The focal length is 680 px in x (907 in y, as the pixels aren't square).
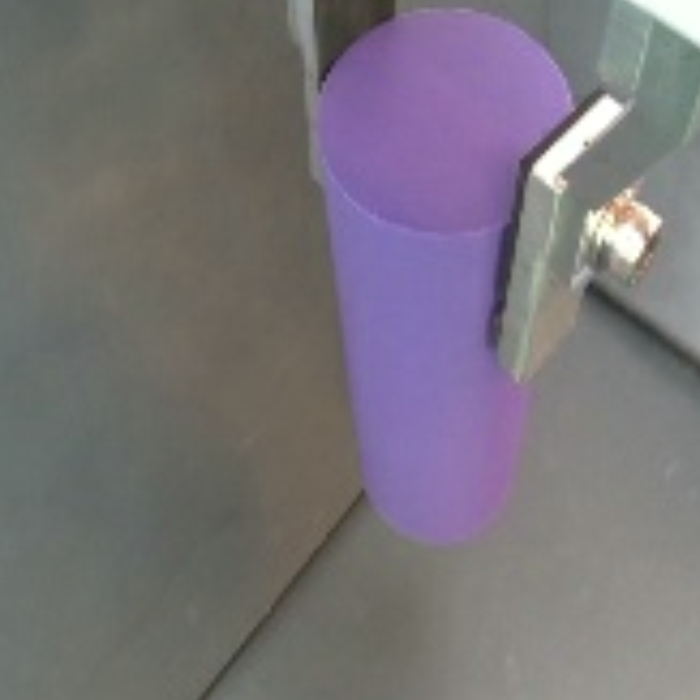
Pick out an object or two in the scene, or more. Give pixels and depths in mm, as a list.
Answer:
- purple peg (440,272): 128 mm

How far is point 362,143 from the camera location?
13.5 centimetres

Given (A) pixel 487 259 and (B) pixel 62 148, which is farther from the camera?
(B) pixel 62 148

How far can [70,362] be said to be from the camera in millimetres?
246

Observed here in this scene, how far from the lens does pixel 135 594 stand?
0.256 m

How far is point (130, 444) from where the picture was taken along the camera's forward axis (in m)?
0.257

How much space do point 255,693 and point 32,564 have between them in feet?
0.317

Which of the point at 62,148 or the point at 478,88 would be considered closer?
the point at 478,88

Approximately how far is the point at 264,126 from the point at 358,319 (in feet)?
0.532

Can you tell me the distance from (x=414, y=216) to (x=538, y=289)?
0.99 inches

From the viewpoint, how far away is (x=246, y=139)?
288 mm

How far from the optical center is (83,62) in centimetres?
25.1

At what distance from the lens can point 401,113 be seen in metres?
0.139

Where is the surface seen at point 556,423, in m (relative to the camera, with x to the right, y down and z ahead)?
(0.108, 0.029, 0.346)

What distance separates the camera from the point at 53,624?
239 millimetres

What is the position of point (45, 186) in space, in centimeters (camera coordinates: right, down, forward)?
(-10.6, -4.3, 24.2)

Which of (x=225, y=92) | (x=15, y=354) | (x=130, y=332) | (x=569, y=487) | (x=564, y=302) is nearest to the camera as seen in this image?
(x=564, y=302)

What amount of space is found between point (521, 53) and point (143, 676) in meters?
0.213
